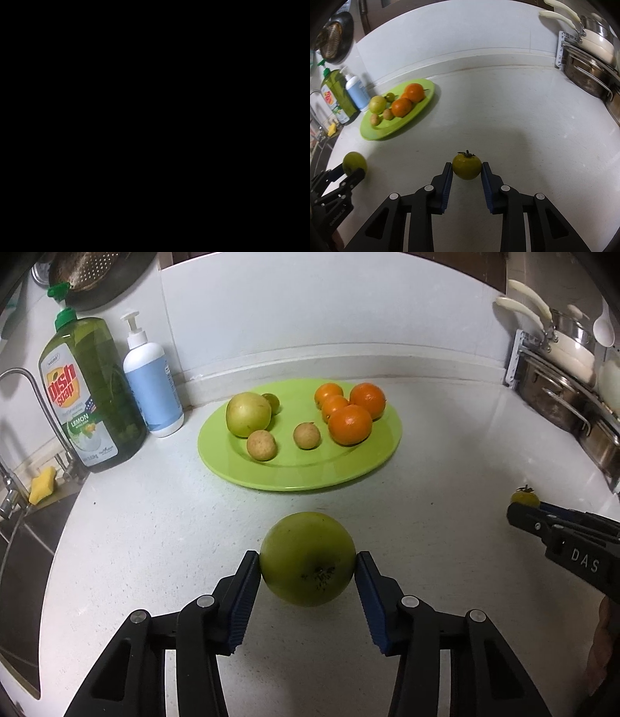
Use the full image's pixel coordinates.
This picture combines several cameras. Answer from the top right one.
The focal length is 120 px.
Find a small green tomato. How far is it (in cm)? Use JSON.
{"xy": [467, 167], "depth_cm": 10.8}
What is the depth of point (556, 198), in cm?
9.6
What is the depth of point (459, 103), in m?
0.23
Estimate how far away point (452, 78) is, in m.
0.31
